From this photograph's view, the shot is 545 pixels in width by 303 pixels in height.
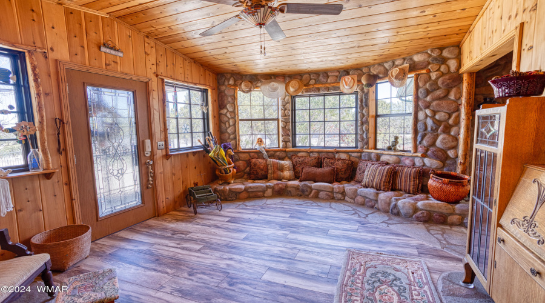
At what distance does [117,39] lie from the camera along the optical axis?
3316 mm

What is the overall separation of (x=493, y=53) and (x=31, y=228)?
15.9 ft

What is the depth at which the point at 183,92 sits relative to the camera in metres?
4.48

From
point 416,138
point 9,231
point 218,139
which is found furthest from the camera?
point 218,139

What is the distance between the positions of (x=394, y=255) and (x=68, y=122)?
12.0 feet

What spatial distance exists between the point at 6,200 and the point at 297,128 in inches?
172

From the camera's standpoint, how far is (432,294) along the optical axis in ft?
6.64

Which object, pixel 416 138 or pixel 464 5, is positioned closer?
pixel 464 5

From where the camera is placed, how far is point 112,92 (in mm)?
3303

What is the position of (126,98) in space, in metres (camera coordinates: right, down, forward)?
(-1.92, -0.70, 3.47)

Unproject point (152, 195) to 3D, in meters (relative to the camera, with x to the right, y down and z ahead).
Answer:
(-1.77, 0.64, 3.88)

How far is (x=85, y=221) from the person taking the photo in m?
3.05

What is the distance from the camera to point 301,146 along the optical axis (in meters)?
5.54

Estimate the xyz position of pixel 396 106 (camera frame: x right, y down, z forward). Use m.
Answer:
(2.09, -0.75, 4.47)

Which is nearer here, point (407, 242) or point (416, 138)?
point (407, 242)

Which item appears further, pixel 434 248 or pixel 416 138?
pixel 416 138

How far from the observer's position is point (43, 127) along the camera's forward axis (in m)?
2.62

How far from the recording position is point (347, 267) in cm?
243

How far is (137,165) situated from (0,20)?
194 cm

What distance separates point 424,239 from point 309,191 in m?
2.11

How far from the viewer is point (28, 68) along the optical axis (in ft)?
8.28

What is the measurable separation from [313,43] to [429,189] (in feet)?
8.55

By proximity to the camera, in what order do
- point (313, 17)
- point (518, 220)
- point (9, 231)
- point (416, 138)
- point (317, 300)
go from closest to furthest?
point (518, 220) → point (317, 300) → point (9, 231) → point (313, 17) → point (416, 138)
